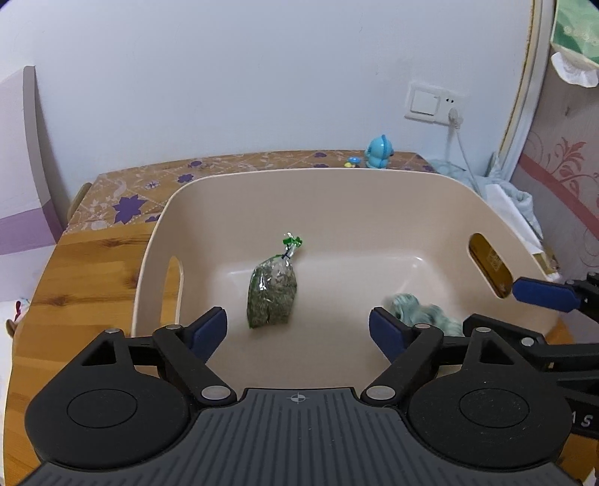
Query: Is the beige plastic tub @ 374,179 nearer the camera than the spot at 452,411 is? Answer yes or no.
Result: No
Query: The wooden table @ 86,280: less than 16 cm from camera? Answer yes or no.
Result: No
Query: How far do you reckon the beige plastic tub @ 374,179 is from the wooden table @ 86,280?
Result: ~36.3 cm
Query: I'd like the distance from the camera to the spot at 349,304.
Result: ~28.5 cm
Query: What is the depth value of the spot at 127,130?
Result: ~44.0 cm
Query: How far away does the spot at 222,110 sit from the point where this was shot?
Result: ~47.0 cm
